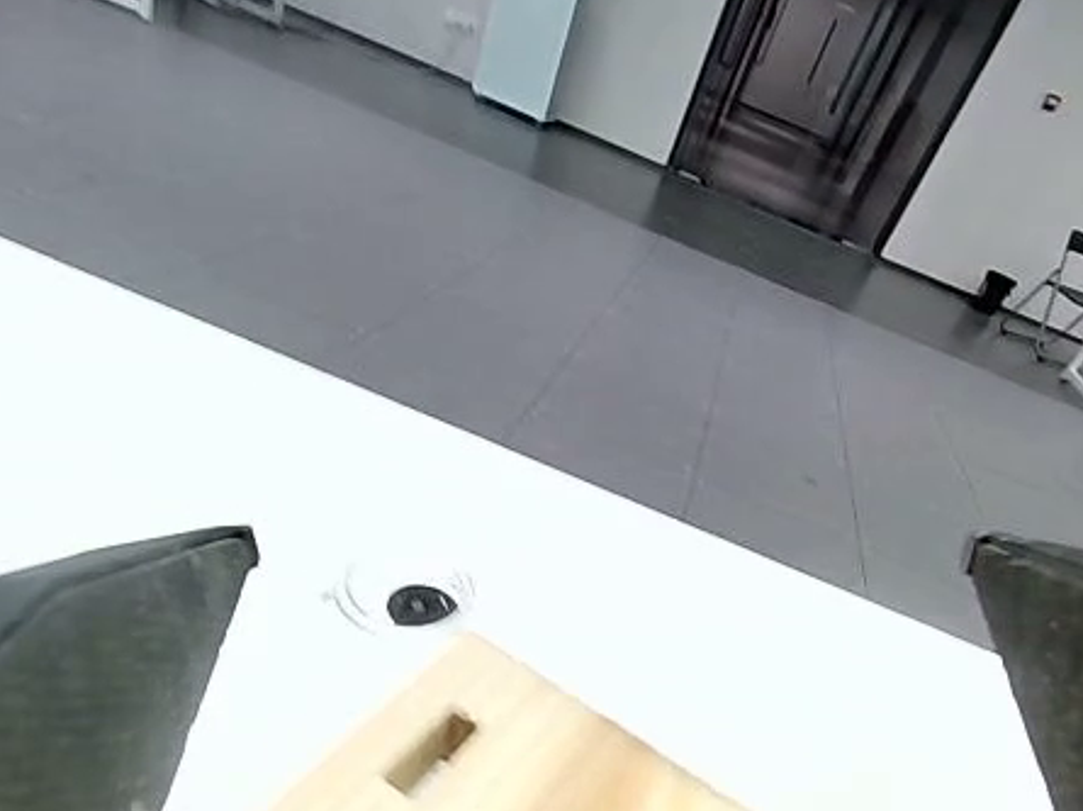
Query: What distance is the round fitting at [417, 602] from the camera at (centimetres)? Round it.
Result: 36
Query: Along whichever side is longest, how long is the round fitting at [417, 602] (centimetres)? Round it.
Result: 7
